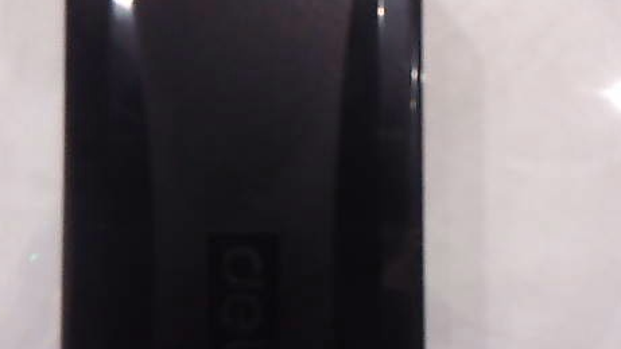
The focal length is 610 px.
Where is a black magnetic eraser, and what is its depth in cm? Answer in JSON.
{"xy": [241, 113], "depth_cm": 8.1}
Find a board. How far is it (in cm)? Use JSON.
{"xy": [247, 140], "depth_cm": 8.1}
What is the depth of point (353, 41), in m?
0.081
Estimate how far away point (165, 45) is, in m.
0.081
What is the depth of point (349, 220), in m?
0.080
